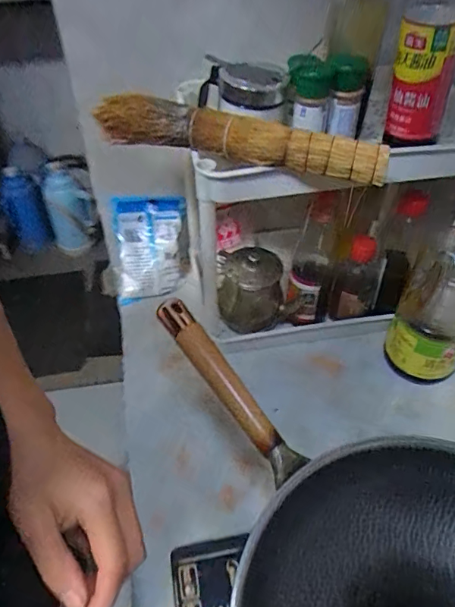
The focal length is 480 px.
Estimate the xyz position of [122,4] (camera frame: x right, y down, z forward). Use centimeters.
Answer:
(-12.9, -36.8, 58.7)

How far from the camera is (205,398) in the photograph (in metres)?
0.652

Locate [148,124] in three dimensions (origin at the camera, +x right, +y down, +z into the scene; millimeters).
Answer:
(-81, -184, 488)

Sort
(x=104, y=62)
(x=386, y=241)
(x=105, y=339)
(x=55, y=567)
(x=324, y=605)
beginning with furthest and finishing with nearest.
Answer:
1. (x=105, y=339)
2. (x=386, y=241)
3. (x=104, y=62)
4. (x=324, y=605)
5. (x=55, y=567)

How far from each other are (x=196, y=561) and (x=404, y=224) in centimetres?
49.7

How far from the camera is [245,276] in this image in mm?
654

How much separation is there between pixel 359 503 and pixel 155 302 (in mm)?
433

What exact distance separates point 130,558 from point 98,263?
1.635m

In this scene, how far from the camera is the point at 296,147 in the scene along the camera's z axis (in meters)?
0.442

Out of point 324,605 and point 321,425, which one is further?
point 321,425

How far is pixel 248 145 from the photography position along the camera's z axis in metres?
0.467

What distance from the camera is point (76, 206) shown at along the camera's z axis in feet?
5.798

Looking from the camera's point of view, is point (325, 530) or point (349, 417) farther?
point (349, 417)

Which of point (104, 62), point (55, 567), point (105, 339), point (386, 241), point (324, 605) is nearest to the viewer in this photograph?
point (55, 567)

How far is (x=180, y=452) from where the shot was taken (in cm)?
62.3

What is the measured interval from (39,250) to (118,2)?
1.301 m

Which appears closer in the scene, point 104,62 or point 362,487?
point 362,487

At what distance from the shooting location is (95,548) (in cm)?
27.0

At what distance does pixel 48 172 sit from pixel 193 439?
1.432 metres

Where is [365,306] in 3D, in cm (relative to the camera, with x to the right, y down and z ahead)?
(20.0, 0.4, 69.4)

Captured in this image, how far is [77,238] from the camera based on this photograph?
5.905ft

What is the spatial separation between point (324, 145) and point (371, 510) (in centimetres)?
35.2

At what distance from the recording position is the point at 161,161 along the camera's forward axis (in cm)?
69.6
